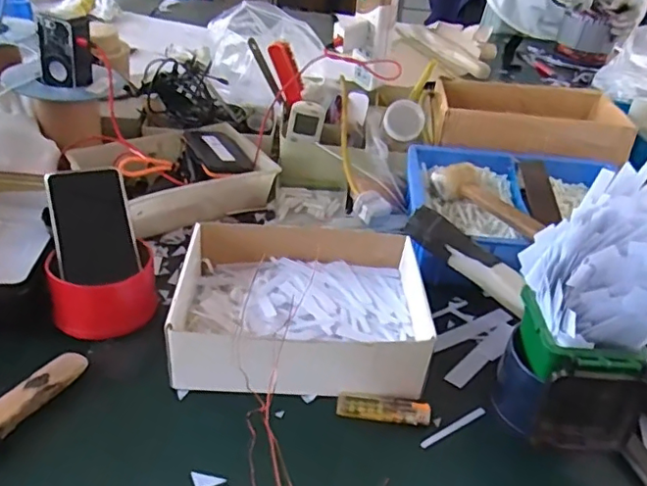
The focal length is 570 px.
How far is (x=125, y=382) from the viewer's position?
21.15 inches

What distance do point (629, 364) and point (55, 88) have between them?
2.466ft

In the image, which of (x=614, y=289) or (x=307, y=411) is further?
(x=307, y=411)

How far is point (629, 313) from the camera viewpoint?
44.9 centimetres

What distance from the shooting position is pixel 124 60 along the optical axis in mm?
1069

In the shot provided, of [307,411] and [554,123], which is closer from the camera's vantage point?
[307,411]

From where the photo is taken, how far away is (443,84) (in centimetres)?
92.3

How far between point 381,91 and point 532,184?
0.331 meters

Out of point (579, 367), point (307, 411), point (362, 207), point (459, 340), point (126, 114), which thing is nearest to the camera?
point (579, 367)

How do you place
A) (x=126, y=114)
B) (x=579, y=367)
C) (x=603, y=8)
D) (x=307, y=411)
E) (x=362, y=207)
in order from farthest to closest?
(x=603, y=8), (x=126, y=114), (x=362, y=207), (x=307, y=411), (x=579, y=367)

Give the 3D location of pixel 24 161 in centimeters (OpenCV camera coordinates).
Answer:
(-40.0, -10.9, 76.5)

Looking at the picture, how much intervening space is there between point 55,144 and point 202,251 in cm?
30.3

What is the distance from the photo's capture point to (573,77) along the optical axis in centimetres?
147.4

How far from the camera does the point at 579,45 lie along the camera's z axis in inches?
63.41

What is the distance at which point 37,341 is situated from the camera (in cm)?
60.0

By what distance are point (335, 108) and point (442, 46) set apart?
72.9 cm

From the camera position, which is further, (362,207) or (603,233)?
(362,207)

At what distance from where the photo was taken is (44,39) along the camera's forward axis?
756mm

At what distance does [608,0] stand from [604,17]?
8.2cm

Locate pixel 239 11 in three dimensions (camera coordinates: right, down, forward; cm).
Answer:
(-15.0, -41.6, 102.7)

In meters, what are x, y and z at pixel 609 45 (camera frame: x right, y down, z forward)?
(0.786, -0.544, 1.576)

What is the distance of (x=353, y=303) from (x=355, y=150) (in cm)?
31.7

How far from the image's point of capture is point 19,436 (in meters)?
0.477
